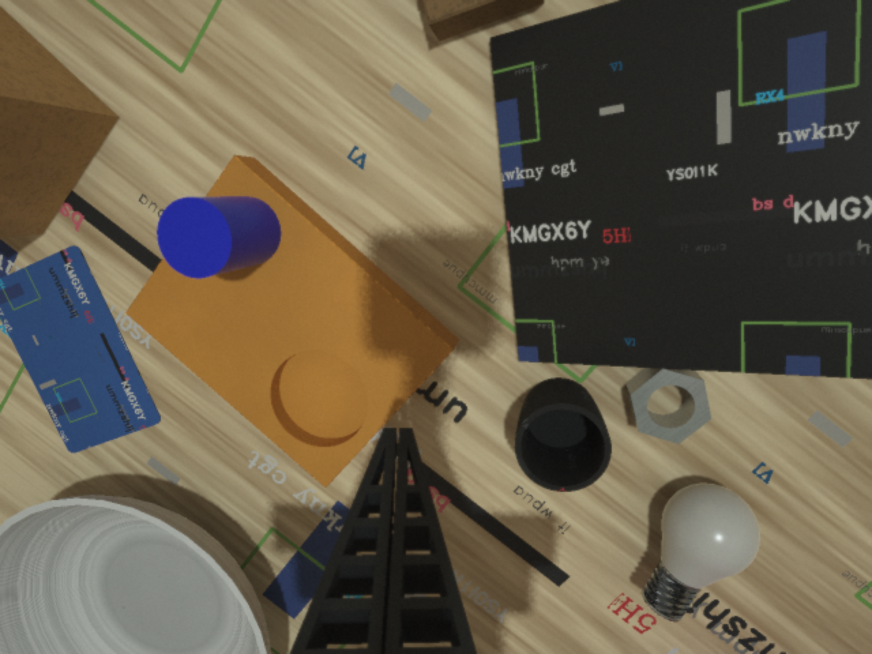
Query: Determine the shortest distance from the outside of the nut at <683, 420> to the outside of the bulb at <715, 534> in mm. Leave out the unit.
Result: 18
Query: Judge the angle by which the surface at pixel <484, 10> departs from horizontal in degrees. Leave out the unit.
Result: 89
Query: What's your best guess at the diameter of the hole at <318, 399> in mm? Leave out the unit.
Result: 40
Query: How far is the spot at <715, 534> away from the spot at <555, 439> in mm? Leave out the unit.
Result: 63
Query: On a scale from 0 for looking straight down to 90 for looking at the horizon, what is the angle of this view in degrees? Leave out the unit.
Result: 16
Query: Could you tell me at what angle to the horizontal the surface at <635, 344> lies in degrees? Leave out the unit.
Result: 23
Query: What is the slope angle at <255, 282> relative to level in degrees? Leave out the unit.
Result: 0
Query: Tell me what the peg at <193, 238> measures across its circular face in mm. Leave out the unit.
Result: 26
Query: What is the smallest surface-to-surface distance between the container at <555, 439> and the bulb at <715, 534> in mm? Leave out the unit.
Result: 34
